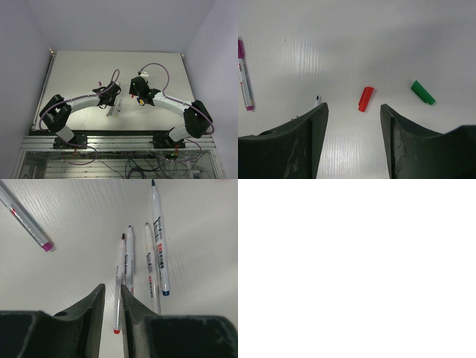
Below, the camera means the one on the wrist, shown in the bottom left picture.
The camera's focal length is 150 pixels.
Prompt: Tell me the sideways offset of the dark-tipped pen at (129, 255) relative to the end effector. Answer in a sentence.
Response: The left-right offset of the dark-tipped pen at (129, 255) with respect to the end effector is 0.5 in right.

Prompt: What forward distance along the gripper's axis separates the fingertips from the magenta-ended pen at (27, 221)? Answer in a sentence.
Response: Only counting the approach direction, the magenta-ended pen at (27, 221) is forward of the fingertip plane by 2.3 in.

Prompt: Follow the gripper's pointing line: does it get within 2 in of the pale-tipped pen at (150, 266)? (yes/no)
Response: yes

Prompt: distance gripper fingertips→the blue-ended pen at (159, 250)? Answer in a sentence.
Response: The separation between the fingertips and the blue-ended pen at (159, 250) measures 2.7 in.

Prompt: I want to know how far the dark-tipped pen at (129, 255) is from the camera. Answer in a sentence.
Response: The dark-tipped pen at (129, 255) sits 6.9 in from the camera.

